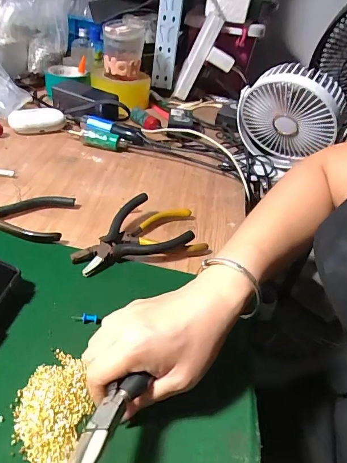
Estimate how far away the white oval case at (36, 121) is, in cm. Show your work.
Endpoints: (7, 123), (65, 118)
Real size ≈ 9.9 cm
Size in the image = √((65 − 7)² + (123 − 118)²) = 58 px
Focal length ≈ 360 px
Distance from the camera = focal length × real size ÷ size in the image = 360 × 9.9 ÷ 58 = 61.4 cm
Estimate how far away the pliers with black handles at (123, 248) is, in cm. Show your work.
Endpoints: (71, 259), (148, 197)
Real size ≈ 11.3 cm
Size in the image = √((148 − 71)² + (259 − 197)²) = 99 px
Distance from the camera = focal length × real size ÷ size in the image = 360 × 11.3 ÷ 99 = 41.1 cm
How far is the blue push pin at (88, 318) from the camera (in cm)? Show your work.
Endpoints: (72, 318), (101, 319)
Real size ≈ 2.6 cm
Size in the image = √((101 − 72)² + (319 − 318)²) = 29 px
Distance from the camera = focal length × real size ÷ size in the image = 360 × 2.6 ÷ 29 = 32.3 cm
